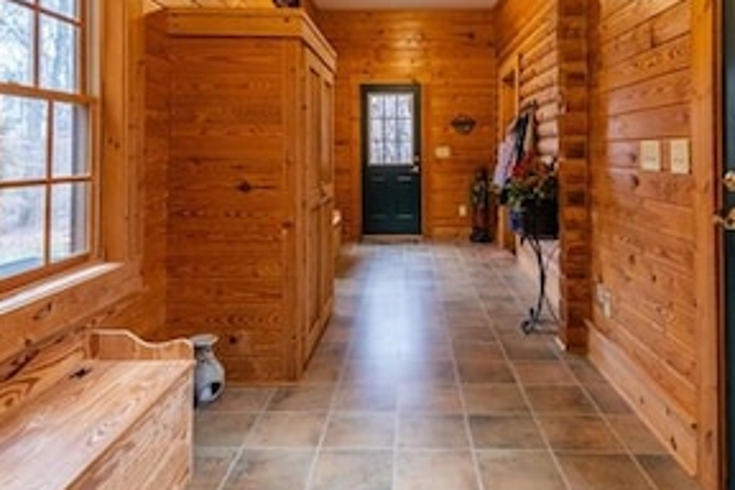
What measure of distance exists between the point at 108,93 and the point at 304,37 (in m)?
1.02

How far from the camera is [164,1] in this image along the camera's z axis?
277 cm

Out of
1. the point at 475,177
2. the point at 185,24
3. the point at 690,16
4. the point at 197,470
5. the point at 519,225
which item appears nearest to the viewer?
the point at 690,16

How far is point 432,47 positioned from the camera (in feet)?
24.8

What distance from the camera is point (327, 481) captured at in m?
2.30

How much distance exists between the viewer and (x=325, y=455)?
247 centimetres

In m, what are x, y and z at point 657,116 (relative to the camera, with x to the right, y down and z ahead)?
(1.16, -0.52, 2.38)

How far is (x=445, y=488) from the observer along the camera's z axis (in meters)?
2.24

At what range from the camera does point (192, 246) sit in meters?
3.03

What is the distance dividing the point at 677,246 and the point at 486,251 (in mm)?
4671

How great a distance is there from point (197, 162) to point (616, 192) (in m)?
2.01

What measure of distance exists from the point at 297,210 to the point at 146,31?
106 centimetres

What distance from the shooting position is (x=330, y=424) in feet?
8.95

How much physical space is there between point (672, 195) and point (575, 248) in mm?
1319

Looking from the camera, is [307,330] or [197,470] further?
[307,330]

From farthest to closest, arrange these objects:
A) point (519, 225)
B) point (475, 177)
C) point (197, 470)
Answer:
point (475, 177)
point (519, 225)
point (197, 470)

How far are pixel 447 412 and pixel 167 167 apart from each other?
5.55 ft

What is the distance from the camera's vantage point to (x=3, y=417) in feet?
5.87

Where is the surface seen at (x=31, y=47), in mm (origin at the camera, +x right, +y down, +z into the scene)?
(-1087, -656, 1998)

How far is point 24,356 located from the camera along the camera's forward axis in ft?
6.40

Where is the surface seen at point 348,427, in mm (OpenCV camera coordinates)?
(-67, 712, 2702)

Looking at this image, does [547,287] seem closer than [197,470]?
No

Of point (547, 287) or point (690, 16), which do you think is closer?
point (690, 16)
